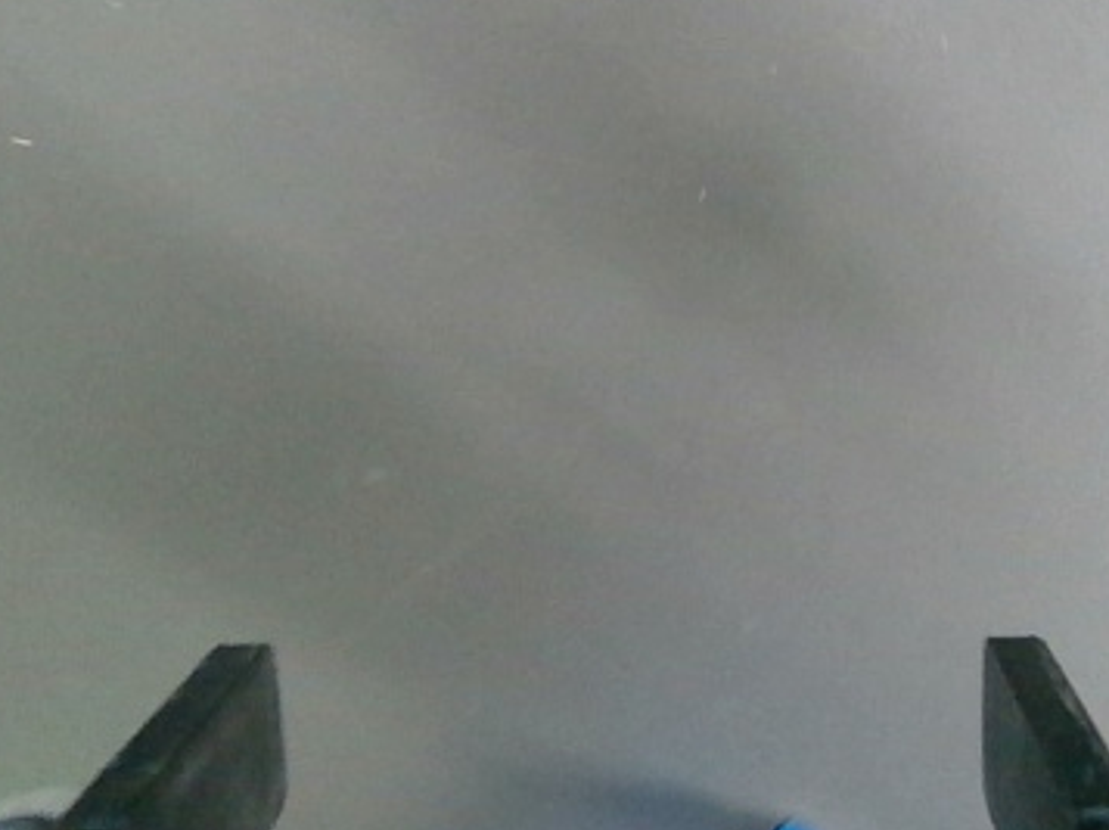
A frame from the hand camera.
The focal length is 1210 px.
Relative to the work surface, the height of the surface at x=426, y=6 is 0 mm.
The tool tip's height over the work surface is 236 mm.
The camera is 354 mm above the work surface.
